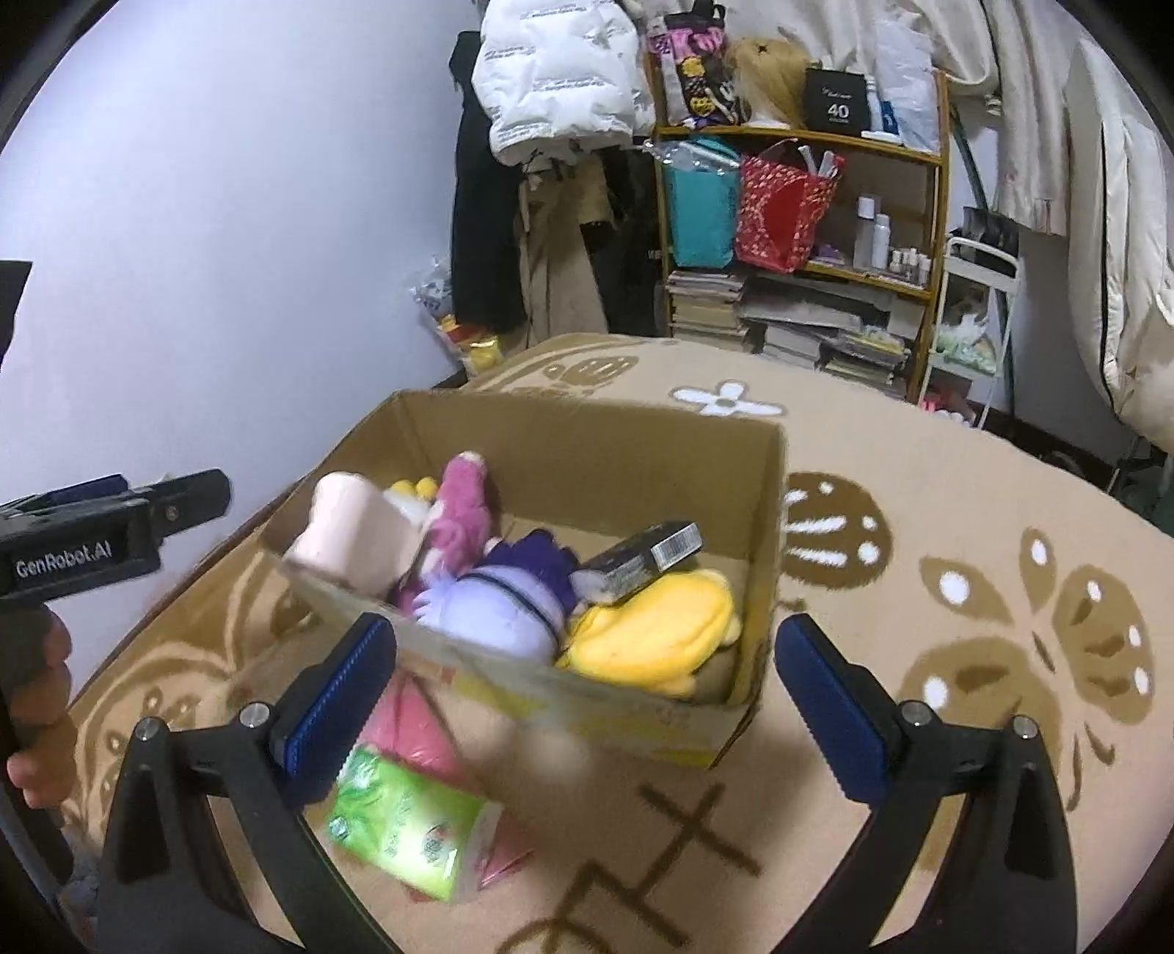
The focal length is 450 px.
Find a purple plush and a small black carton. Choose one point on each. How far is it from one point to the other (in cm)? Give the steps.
Purple plush: at (499, 601), depth: about 22.0 cm
Small black carton: at (646, 553), depth: about 23.7 cm
Offset in the image plane: about 7.9 cm
Depth offset = 23.7 - 22.0 = 1.7 cm
Total distance = sqrt(offset in the image plane^2 + depth offset^2) = sqrt(7.9^2 + 1.7^2) = 8.1 cm
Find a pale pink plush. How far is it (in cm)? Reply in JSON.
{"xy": [352, 535], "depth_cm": 19.7}
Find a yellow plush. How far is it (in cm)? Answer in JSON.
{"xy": [652, 630], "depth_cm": 19.6}
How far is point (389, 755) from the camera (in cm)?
19.4
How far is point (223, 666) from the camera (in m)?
0.261
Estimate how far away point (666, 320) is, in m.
1.151
